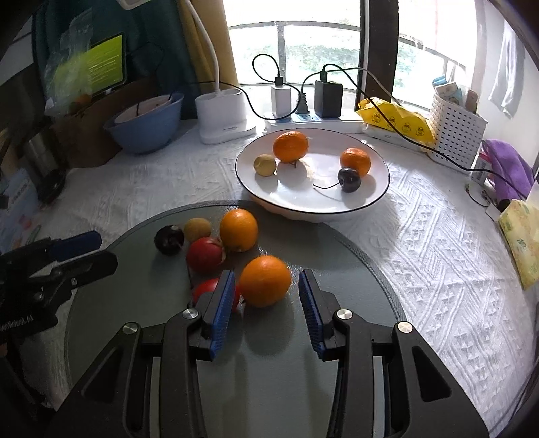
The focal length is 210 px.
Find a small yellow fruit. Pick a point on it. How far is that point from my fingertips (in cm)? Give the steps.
Where the fingertips would meet: at (268, 277), depth ~ 12.9 cm
Small yellow fruit: at (264, 164), depth ~ 23.3 cm
Forward = object depth - fingertip depth = 23.3 - 12.9 = 10.4 cm
Right of the fingertips ~ -0.3 cm
Down from the fingertips ~ -10.0 cm
Total distance = sqrt(forward**2 + right**2 + down**2) = sqrt(10.4**2 + (-0.3)**2 + (-10.0)**2) = 14.4 cm
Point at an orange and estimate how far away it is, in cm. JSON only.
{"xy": [264, 282], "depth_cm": 12.6}
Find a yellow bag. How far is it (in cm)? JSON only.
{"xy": [410, 123], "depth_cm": 25.8}
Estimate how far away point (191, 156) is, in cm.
30.6
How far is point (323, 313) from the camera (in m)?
0.08
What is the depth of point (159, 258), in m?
0.18
